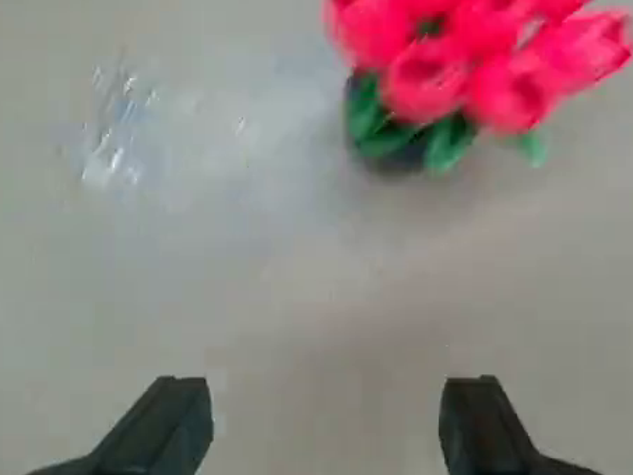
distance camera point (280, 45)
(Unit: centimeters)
It's roughly 53.4 cm from the lens.
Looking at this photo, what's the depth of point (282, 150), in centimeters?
Maybe 54.2 cm.
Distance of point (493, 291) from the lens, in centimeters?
Maybe 54.5 cm.
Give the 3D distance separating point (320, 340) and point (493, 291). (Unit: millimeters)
It's about 184 mm.
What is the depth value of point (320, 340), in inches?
It's 21.8 in away.
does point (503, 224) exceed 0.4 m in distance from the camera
Yes.
